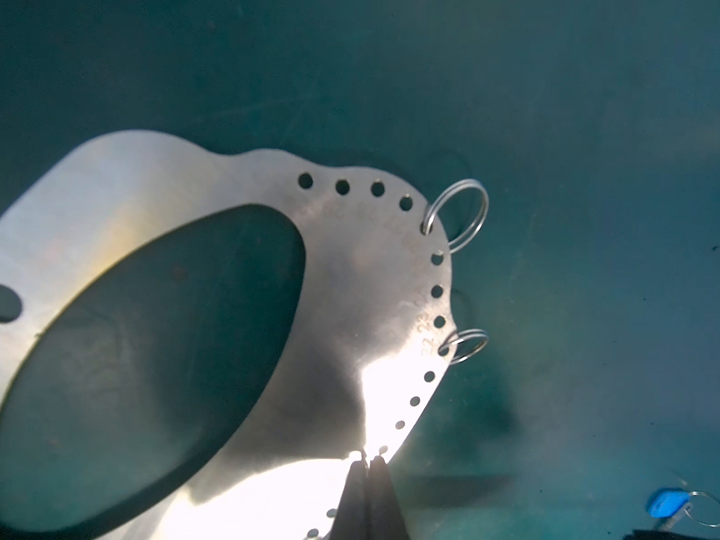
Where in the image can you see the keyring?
[481,216]

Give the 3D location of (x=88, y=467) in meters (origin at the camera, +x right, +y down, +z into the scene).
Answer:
(-0.077, 0.052, 0.082)

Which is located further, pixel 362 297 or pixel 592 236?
pixel 592 236

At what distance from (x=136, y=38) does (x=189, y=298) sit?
5.4cm

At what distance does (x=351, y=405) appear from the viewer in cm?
10.1

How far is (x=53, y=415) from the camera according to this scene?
0.253 feet

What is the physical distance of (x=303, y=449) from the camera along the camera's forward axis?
10.0 cm

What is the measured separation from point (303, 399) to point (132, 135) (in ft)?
0.259

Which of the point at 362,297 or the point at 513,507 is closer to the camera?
the point at 362,297

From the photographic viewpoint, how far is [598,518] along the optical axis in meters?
0.186

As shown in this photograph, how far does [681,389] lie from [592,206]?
151mm

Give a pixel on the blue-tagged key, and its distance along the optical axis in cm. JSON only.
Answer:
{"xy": [668, 502], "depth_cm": 21.1}

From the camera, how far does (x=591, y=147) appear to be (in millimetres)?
111

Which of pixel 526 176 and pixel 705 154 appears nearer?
pixel 526 176

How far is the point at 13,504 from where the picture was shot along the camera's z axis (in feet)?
0.258

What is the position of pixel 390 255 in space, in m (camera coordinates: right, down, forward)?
(0.009, -0.004, 0.095)

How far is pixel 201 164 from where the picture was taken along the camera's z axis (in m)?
0.076

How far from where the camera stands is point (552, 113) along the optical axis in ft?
0.339

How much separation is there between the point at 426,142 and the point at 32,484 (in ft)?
0.465
